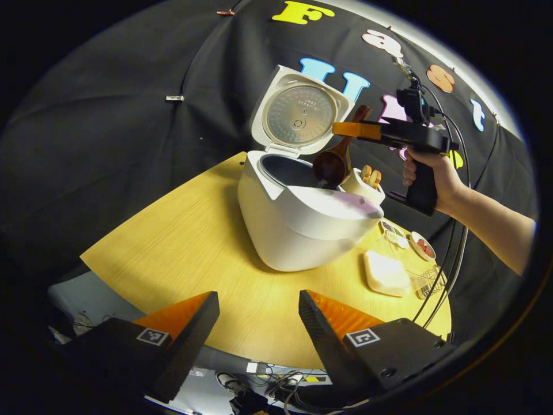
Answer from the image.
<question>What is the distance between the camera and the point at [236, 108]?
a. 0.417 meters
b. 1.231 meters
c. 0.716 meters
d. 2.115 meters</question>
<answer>c.</answer>
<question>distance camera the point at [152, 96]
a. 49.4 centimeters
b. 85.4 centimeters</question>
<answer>a.</answer>
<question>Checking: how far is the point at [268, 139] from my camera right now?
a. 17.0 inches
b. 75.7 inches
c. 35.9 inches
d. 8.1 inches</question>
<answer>a.</answer>
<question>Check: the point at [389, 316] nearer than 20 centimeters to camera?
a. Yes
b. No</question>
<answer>b.</answer>
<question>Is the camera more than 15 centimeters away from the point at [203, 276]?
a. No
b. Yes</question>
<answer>b.</answer>
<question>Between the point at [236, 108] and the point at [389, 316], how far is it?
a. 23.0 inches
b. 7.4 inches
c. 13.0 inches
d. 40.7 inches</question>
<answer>d.</answer>
